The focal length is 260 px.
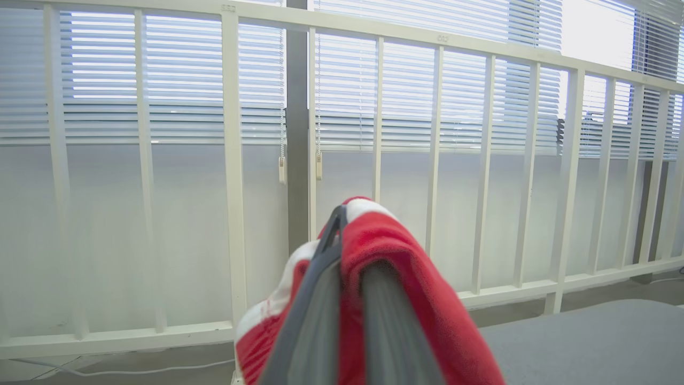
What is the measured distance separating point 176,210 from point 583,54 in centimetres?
169.4

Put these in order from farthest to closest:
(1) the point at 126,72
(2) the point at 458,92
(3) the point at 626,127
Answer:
(3) the point at 626,127 → (2) the point at 458,92 → (1) the point at 126,72

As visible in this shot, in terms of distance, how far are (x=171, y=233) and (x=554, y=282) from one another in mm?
1425

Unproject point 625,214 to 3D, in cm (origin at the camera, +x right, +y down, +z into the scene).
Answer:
(130.6, 10.0, 114.5)

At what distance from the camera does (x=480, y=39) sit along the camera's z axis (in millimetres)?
809

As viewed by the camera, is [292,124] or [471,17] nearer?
[292,124]

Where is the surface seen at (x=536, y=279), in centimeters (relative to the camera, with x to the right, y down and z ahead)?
(81.6, 36.4, 107.3)

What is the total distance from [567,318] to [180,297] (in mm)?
1038

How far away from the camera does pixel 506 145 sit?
0.950m

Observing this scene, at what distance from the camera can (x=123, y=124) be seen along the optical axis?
2.201 ft

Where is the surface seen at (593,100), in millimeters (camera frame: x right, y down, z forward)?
(1026, -376, 1021)

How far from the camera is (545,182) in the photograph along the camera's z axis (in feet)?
3.358

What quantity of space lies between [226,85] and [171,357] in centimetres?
82.3

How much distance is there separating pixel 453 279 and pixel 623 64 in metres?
1.283

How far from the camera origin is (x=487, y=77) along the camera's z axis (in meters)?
0.863

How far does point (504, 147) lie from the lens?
94.9 centimetres

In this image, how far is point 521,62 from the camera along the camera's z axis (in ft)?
2.913

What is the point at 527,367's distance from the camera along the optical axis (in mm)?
408

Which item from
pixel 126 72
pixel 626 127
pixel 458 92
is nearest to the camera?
pixel 126 72

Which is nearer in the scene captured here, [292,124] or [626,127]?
[292,124]

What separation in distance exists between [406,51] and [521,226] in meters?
0.753

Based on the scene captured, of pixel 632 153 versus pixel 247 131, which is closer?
pixel 247 131

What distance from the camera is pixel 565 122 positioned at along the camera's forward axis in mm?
979
